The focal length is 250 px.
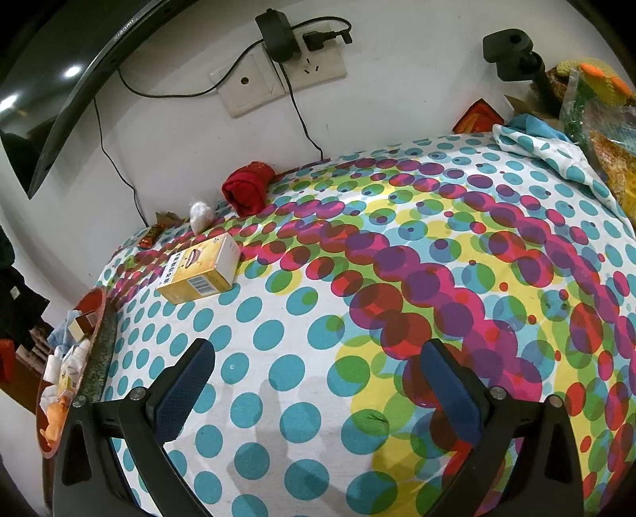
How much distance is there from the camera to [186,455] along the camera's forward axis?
0.115m

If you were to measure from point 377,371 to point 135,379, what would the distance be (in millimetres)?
230

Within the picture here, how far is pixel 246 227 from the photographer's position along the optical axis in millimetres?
280

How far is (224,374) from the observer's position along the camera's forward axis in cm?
15.5

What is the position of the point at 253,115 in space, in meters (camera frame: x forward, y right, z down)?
(0.285, -0.089, -0.216)

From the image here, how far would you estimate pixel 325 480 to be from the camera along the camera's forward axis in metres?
0.089

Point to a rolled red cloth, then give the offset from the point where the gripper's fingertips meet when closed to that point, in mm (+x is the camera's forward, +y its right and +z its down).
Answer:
[249, 189], offset (143, -82, -133)

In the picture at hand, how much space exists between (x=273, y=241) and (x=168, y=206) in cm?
30.4

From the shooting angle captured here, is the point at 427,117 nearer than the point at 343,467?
No

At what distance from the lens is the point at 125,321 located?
0.256m

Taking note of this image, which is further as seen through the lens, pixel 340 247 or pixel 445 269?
pixel 340 247

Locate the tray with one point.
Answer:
(99,338)

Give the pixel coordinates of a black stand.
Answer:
(516, 52)

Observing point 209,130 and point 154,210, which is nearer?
point 209,130

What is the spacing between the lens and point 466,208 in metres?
0.177

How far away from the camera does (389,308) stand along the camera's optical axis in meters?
0.146

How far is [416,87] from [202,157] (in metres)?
0.336

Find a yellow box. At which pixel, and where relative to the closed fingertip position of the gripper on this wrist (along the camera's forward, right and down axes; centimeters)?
(200, 268), offset (7.4, -10.6, -3.8)

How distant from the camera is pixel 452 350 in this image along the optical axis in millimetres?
113

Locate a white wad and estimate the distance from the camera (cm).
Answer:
[200,214], 30.3 cm

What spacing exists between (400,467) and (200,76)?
1.443 feet

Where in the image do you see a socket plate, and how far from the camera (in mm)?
(297,74), 238 mm

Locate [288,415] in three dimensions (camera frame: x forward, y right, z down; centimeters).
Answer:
(12.1, -1.6, 8.3)
